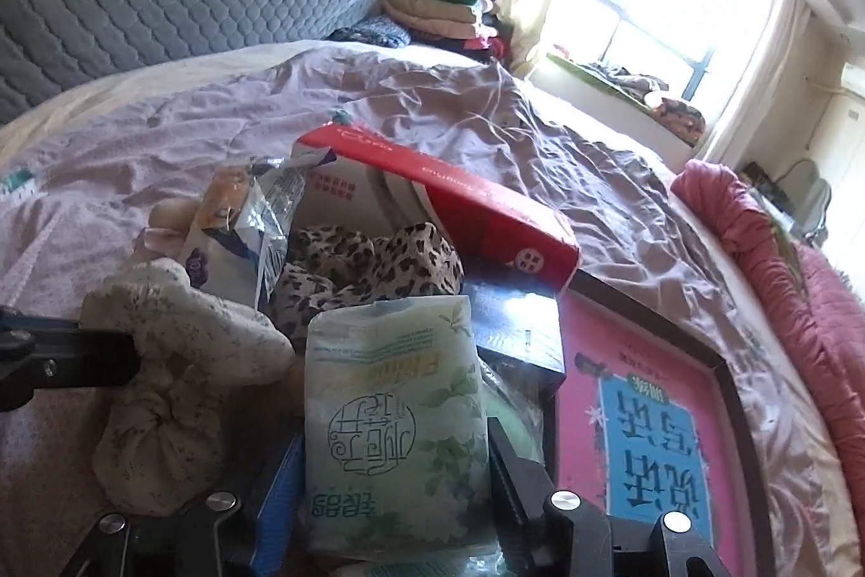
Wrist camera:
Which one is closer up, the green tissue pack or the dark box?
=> the green tissue pack
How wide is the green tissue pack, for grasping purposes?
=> approx. 5.1 centimetres
